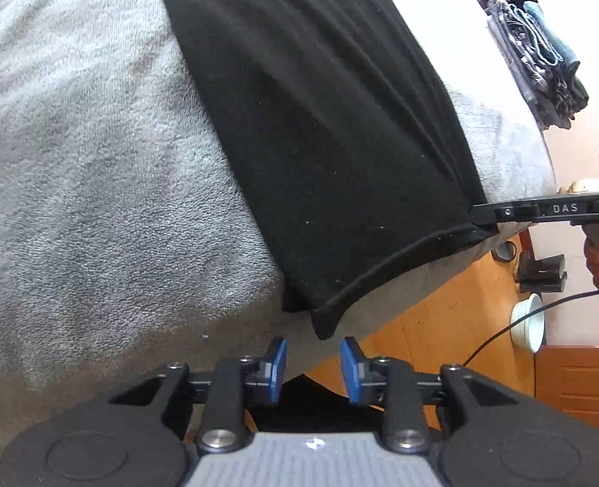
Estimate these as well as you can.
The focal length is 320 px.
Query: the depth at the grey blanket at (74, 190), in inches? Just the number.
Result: 4.4
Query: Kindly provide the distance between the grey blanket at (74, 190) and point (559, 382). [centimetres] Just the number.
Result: 190.9
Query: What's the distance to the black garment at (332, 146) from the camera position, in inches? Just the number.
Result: 6.7
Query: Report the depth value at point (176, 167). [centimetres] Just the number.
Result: 13.5
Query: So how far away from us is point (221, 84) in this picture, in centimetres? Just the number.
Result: 14.3
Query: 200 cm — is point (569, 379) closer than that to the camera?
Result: yep
